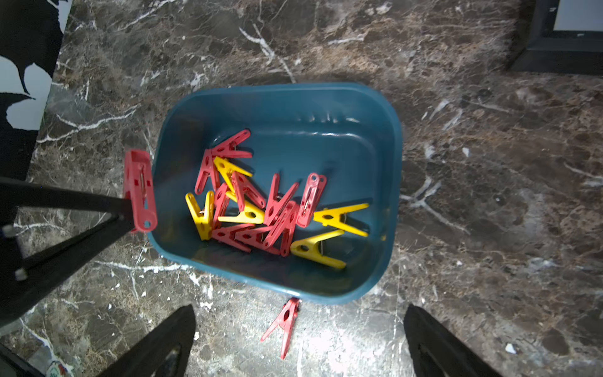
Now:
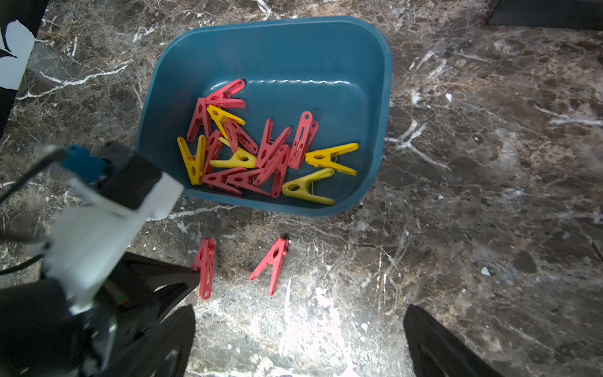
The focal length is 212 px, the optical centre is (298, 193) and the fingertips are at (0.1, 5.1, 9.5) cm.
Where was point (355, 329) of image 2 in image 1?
out of view
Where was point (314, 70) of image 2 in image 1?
[320, 122]
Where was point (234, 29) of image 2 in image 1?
[238, 93]
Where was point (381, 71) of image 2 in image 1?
[391, 138]
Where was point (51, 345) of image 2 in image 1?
out of view
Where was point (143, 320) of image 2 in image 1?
out of view
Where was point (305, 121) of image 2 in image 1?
[312, 182]
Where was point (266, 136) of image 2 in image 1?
[273, 192]
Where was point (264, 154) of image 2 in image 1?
[271, 211]
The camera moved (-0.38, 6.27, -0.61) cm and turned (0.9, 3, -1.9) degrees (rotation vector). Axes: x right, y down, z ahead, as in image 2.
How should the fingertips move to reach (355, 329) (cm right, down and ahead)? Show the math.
In image 1: out of view, so can't triangulate
Depth by eye: about 20.3 cm
Right of the camera: about 5.5 cm
Down from the camera: about 12.1 cm
From the fingertips = (right, down, depth) - fingertips = (5.5, 12.1, 20.3) - (0.1, 5.1, 9.5) = (5.4, 7.0, 10.8) cm
Between the fingers? no
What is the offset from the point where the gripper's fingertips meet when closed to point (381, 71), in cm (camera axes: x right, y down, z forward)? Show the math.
In image 1: (391, 138)
Lens distortion: small
With the camera's turn undone = (391, 138) rotated by (-0.9, -3, 1.9) degrees = (379, 146)
Disparity in y = 146 - 71 = 75 px
Pixels from centre = 146 - 193 = -47 px
Depth = (focal length * move down - pixels from centre * move ahead) / disparity = (212 * 6.27 - (-47) * (-0.61)) / 75 = (1329.24 - 28.67) / 75 = 1300.57 / 75 = 17.3 cm
Right of the camera: about 6.8 cm
Down from the camera: about -9.3 cm
From the fingertips = (right, down, depth) - fingertips = (6.8, -9.3, 17.3) - (0.1, 5.1, 9.5) = (6.7, -14.4, 7.8) cm
Between the fingers? no
